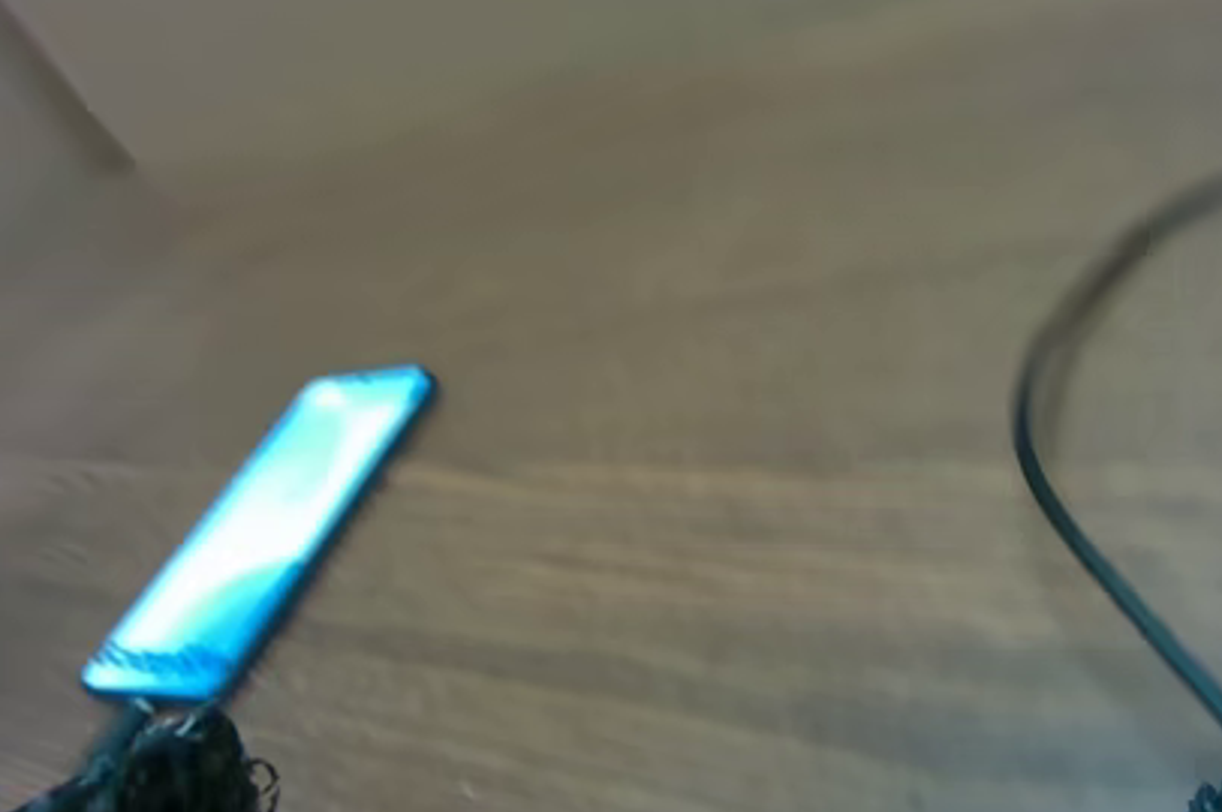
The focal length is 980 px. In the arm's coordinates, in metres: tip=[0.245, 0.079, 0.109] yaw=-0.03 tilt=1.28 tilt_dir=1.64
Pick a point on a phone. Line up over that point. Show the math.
Phone: pixel (191, 636)
Where the gripper would land: below the picture
Gap right in the picture ≈ -0.255 m
Gap up in the picture ≈ 0.153 m
Picture right, in the arm's axes = (cos(yaw), sin(yaw)) = (cos(-0.03), sin(-0.03)) = (1.000, -0.030)
Picture up, in the arm's axes = (-sin(yaw), cos(yaw)) = (0.030, 1.000)
Move = gap right × picture right + gap up × picture up = -0.255 × (1.000, -0.030) + 0.153 × (0.030, 1.000) = (-0.250, 0.161) m
Goal = tip + move = (0.245, 0.079) + (-0.250, 0.161) = (-0.005, 0.240) m
Distance to move = √((-0.250)² + 0.161²) = 0.297 m
Lined up to begin with (within 0.02 m)? 0.297 ≥ 0.02, so no
